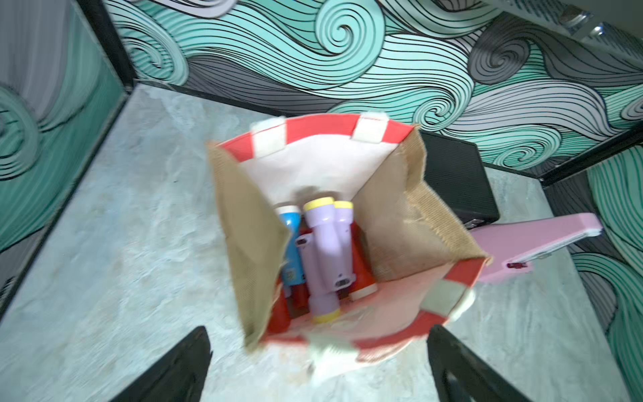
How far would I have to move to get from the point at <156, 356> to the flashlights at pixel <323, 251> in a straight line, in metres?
0.270
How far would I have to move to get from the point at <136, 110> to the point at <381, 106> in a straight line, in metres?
0.545
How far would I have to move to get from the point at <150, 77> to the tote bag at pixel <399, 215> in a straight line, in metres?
0.632
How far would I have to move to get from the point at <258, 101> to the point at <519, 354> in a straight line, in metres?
0.777
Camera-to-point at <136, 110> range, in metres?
0.461
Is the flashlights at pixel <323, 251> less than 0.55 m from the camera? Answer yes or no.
Yes.
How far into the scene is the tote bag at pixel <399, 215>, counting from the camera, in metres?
0.283
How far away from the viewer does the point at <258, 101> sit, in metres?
0.576
